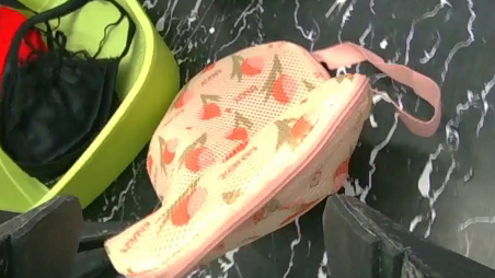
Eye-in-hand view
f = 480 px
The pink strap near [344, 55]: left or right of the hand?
right
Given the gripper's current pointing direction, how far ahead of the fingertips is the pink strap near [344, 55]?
0.235 m
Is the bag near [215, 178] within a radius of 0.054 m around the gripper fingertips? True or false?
false
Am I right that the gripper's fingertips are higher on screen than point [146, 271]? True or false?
true
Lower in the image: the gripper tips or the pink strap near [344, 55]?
the gripper tips
